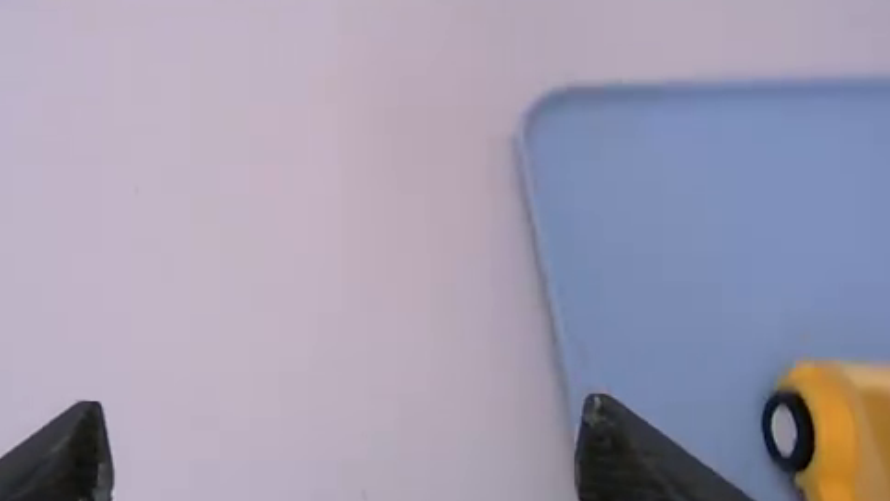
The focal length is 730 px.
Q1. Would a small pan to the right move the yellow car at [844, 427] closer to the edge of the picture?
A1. No

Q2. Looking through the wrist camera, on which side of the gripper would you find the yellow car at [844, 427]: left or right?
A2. Right

